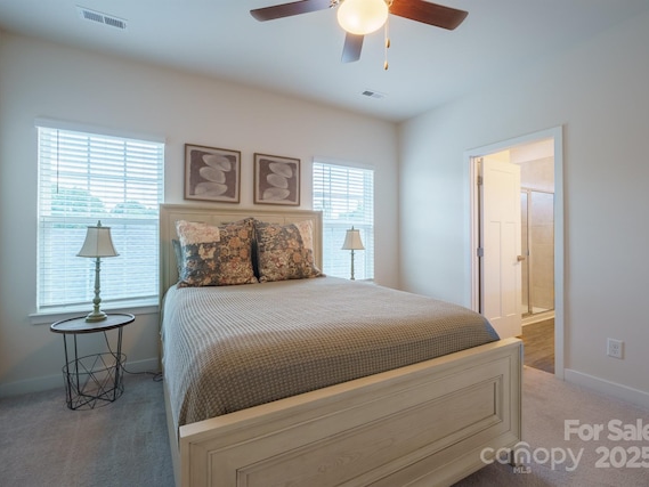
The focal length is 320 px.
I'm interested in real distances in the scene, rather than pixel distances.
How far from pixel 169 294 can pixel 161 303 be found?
432 millimetres

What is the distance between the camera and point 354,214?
390 cm

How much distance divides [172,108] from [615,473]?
381 cm

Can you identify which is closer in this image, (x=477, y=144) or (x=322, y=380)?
(x=322, y=380)

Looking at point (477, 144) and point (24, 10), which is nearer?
point (24, 10)

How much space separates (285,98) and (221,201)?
132 cm

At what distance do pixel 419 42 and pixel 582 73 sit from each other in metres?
1.28

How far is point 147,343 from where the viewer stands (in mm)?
2687

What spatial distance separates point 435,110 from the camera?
370 centimetres

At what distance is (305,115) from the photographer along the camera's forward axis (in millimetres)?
3476

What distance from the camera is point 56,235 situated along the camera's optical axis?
2.41 meters

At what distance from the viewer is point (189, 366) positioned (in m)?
1.00

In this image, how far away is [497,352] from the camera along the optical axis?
1489mm

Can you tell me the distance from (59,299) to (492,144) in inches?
158

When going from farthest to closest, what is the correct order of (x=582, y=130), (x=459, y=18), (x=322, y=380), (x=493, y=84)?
(x=493, y=84), (x=582, y=130), (x=459, y=18), (x=322, y=380)

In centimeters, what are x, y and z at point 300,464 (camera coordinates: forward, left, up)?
(101, 8, -71)

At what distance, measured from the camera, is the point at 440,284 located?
366cm

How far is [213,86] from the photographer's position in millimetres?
2987

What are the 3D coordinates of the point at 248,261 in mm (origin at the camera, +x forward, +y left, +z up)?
(2495, 611, -146)

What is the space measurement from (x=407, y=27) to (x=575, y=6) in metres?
1.05

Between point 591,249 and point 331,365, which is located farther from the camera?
point 591,249

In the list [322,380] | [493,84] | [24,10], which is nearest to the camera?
[322,380]

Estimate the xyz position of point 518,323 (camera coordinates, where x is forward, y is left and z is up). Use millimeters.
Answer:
(3670, -2214, -915)
